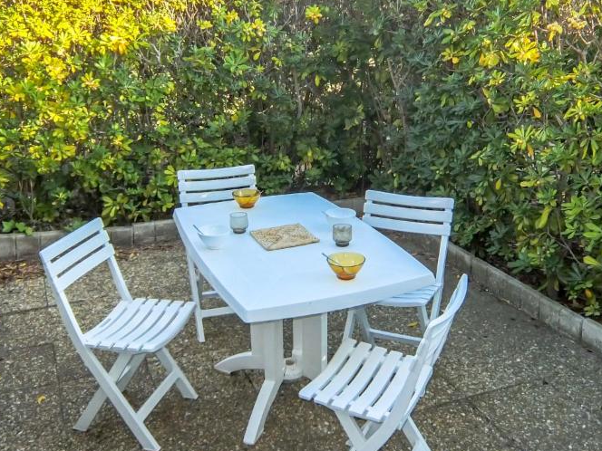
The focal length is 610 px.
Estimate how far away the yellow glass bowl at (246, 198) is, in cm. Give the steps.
Edges: (232, 195), (260, 195)
Real span ≈ 17.9 cm
Span in the image = 260 − 232 = 28 px
Depth = focal length × real span / span in the image = 610 × 17.9 / 28 = 390.0 cm
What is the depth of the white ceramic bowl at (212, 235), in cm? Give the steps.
Edges: (197, 234), (227, 234)
Real span ≈ 15.5 cm
Span in the image = 227 − 197 = 30 px
Depth = focal length × real span / span in the image = 610 × 15.5 / 30 = 315.2 cm
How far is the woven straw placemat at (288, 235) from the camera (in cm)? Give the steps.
Edges: (250, 233), (318, 240)
Real span ≈ 36.9 cm
Span in the image = √((318 − 250)² + (240 − 233)²) = 68 px
Depth = focal length × real span / span in the image = 610 × 36.9 / 68 = 331.0 cm
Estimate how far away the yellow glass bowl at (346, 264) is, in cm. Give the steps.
Edges: (326, 261), (365, 261)
Real span ≈ 17.3 cm
Span in the image = 365 − 326 = 39 px
Depth = focal length × real span / span in the image = 610 × 17.3 / 39 = 270.6 cm
